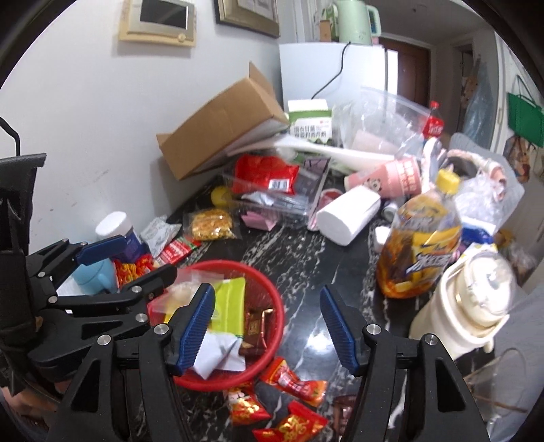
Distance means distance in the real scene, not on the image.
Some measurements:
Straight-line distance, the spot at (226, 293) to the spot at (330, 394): 19.4 cm.
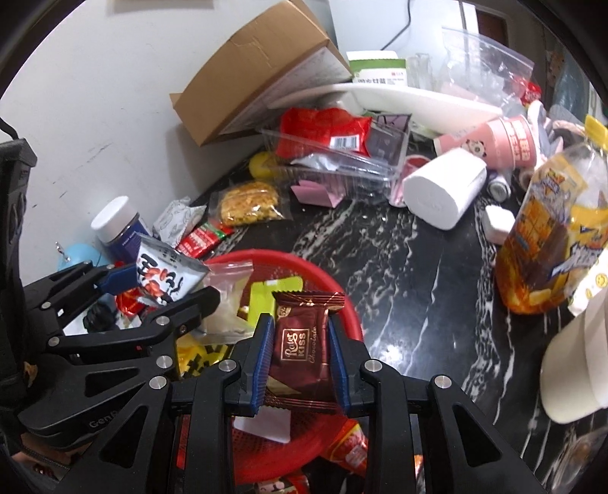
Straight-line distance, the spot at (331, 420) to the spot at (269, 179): 31.9 cm.
